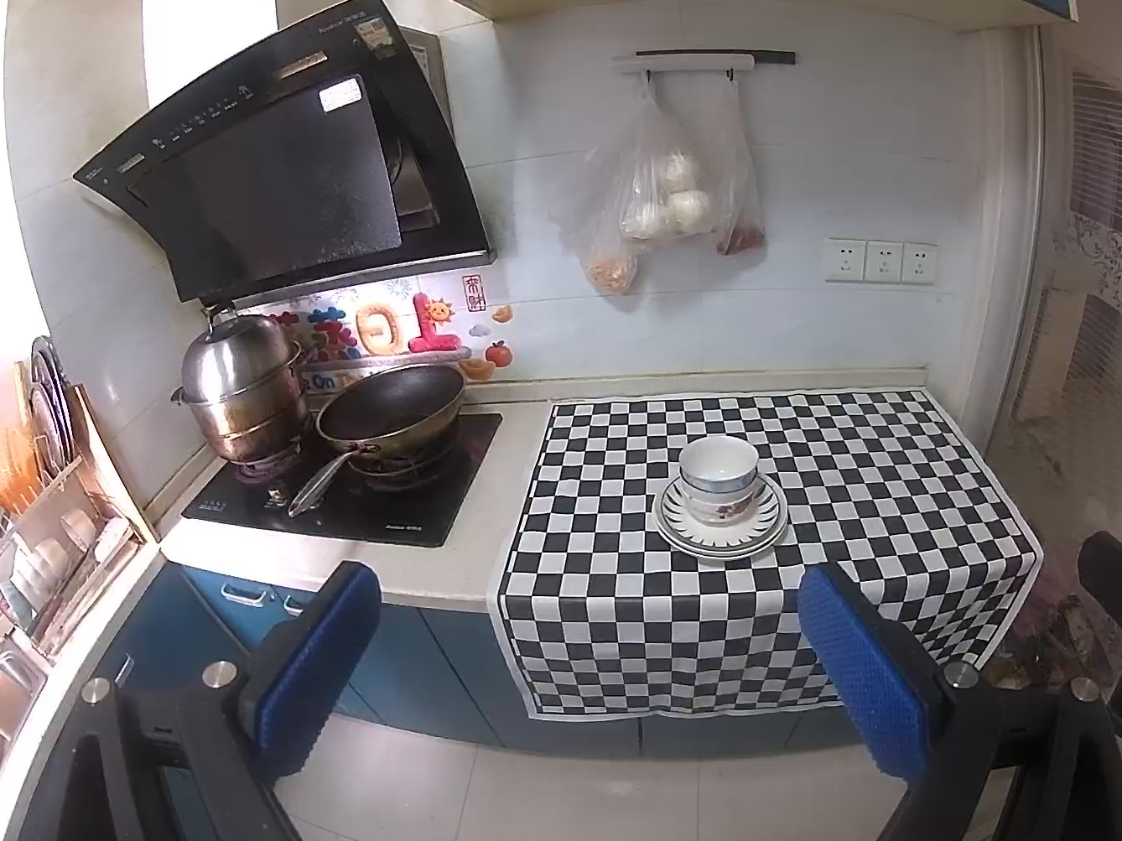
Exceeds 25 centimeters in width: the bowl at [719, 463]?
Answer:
Nope.
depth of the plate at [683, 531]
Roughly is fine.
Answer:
It's 75 centimeters away.
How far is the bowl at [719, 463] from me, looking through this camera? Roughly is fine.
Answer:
73 centimeters from the camera.
